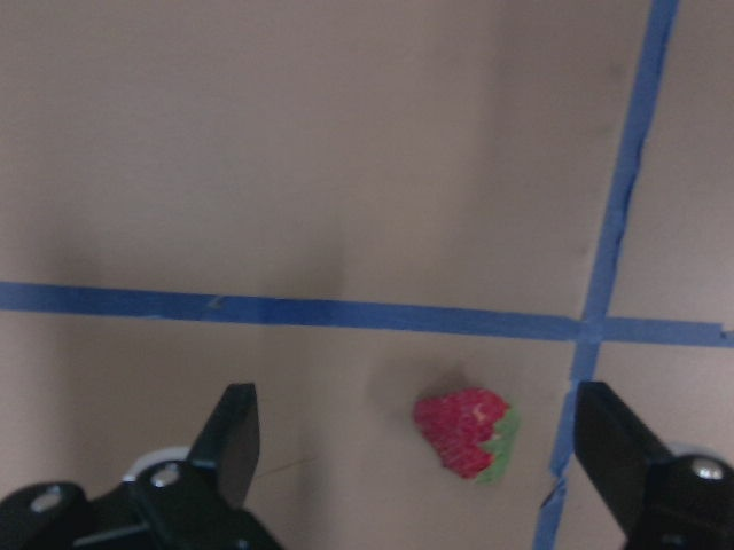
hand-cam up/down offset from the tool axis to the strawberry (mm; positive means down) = 16
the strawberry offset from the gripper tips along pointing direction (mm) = 17
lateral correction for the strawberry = right
